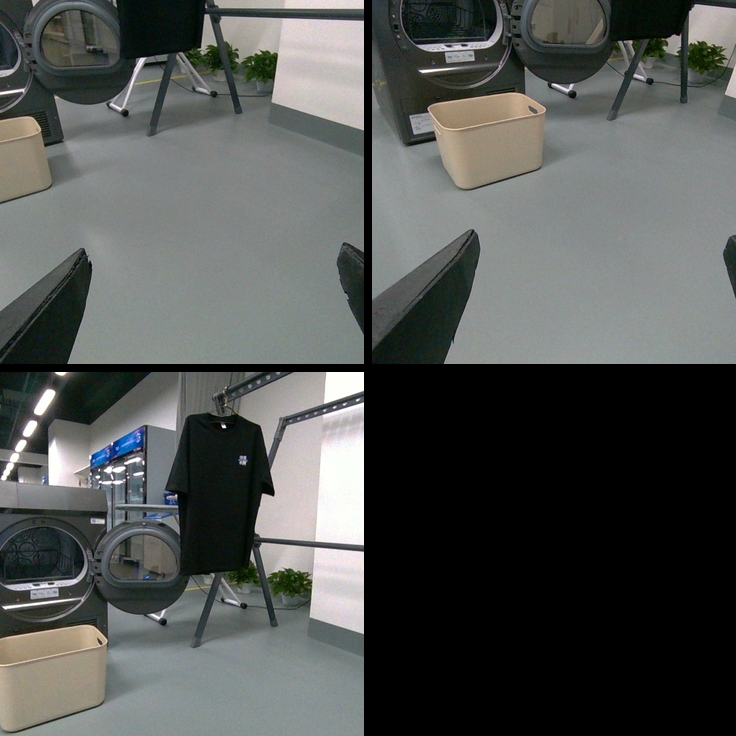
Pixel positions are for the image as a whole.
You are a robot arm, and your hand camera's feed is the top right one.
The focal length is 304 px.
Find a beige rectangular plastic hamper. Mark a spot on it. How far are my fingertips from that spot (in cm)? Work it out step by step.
Where the fingertips would meet: at (598, 250), depth ~ 10.2 cm
Beige rectangular plastic hamper: at (490, 139), depth ~ 100.9 cm
Ahead = object depth - fingertip depth = 100.9 - 10.2 = 90.7 cm
Right of the fingertips ~ -28.2 cm
Down from the fingertips ~ -17.7 cm
Total distance = sqrt(ahead**2 + right**2 + down**2) = sqrt(90.7**2 + (-28.2)**2 + (-17.7)**2) = 96.6 cm
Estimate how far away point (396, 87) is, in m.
1.134
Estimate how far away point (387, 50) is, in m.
1.069
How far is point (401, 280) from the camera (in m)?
0.073
